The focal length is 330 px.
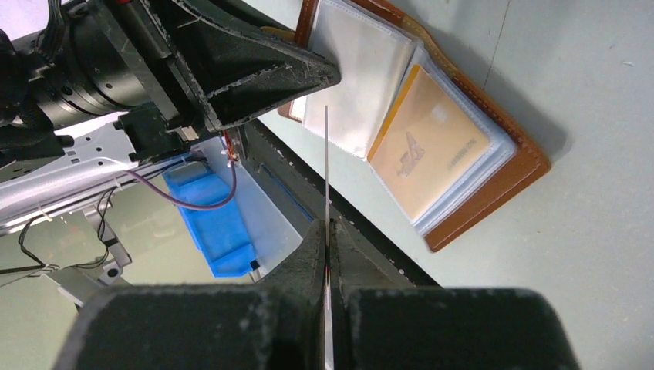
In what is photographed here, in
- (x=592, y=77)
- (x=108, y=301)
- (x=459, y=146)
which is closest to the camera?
(x=108, y=301)

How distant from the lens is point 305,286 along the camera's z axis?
0.075 meters

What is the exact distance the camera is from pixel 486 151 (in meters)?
0.150

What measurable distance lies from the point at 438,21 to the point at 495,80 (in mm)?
39

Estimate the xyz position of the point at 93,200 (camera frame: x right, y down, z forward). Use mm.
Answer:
(-573, 33, 798)

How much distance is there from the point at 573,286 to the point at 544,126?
0.257 ft

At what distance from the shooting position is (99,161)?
0.444 metres

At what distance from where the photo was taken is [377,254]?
0.300 metres

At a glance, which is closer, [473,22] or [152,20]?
[473,22]

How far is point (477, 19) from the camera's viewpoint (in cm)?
14.0

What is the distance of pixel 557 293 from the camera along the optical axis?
0.162 metres

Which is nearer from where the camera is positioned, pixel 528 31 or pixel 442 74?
pixel 528 31

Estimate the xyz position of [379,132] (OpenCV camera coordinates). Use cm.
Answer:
(3.1, -3.4, 21.1)

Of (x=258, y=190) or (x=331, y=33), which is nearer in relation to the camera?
(x=331, y=33)

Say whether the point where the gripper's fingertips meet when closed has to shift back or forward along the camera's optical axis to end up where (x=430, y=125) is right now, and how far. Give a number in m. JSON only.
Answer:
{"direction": "forward", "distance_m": 0.022}

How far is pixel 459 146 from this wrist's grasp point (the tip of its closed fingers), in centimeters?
7.5

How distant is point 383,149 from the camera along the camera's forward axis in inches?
8.46

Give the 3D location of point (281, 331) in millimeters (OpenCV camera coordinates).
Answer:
(-5, 14, 33)

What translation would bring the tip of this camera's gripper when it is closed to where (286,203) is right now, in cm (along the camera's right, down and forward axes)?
(-5.8, 0.7, 30.1)

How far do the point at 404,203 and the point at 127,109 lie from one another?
0.622 ft

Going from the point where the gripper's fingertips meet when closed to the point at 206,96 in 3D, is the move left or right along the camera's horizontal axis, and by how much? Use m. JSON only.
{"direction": "left", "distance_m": 0.071}

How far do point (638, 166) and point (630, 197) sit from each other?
0.013 meters

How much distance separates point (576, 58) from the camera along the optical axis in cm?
11.6

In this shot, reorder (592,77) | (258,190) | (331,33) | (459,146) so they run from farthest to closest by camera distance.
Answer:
(258,190) → (331,33) → (459,146) → (592,77)

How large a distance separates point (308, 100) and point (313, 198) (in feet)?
0.509

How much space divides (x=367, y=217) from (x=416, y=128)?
0.413 feet

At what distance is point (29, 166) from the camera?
8.90 inches
